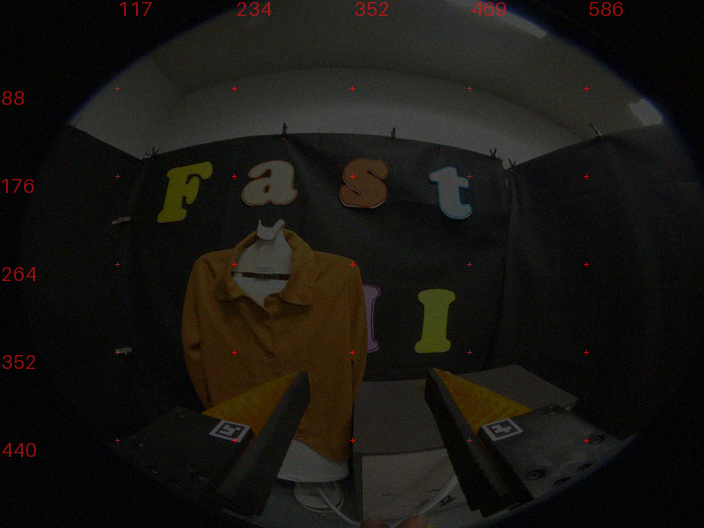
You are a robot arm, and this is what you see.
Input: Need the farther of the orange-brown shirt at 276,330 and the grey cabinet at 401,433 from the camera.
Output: The orange-brown shirt
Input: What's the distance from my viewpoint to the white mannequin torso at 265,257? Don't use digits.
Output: Fifty centimetres
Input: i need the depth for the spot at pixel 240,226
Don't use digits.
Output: Eighty-eight centimetres
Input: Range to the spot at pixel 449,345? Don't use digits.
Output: Ninety-three centimetres
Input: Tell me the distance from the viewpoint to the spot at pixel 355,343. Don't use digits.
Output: Forty-eight centimetres
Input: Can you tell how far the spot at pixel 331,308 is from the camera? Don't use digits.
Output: Forty-eight centimetres
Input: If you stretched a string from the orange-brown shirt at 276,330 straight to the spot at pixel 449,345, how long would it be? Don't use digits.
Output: Seventy-nine centimetres
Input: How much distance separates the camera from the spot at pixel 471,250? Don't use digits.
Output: Ninety-six centimetres
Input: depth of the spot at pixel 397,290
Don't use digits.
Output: Ninety-three centimetres
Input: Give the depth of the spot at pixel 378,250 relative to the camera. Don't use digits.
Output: Ninety-four centimetres
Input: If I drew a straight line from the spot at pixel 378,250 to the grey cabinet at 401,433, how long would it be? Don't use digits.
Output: Seventy-four centimetres
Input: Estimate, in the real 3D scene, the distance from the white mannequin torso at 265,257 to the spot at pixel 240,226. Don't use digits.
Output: Forty-nine centimetres
